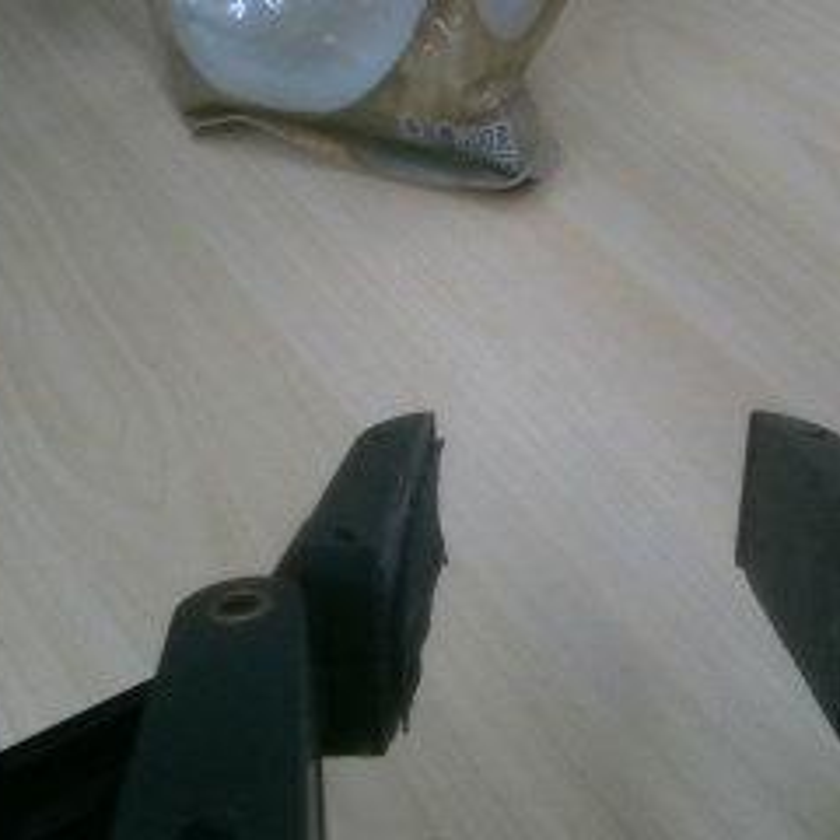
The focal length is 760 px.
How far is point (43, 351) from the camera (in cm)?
20.1
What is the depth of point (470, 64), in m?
0.214
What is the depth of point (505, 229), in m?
0.211
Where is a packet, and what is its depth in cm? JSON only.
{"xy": [379, 78], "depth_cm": 21.8}
